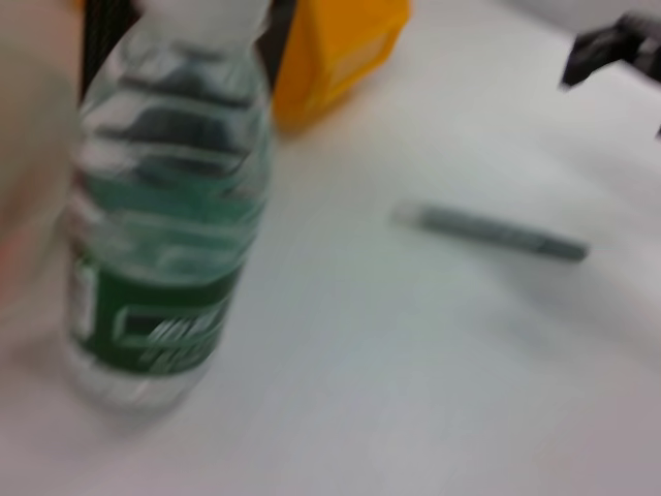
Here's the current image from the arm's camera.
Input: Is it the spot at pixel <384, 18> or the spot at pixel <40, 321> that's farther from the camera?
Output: The spot at pixel <384, 18>.
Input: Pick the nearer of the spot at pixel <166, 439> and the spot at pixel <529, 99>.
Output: The spot at pixel <166, 439>.
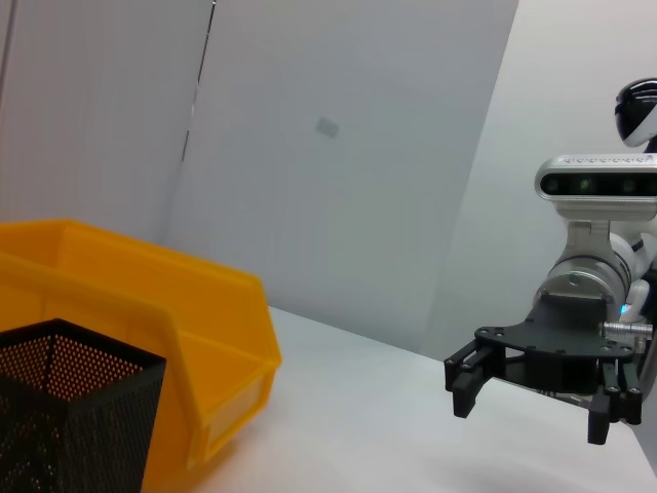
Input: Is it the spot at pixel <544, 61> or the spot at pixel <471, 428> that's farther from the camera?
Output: The spot at pixel <544, 61>.
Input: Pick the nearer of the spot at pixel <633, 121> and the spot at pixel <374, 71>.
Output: The spot at pixel <374, 71>.
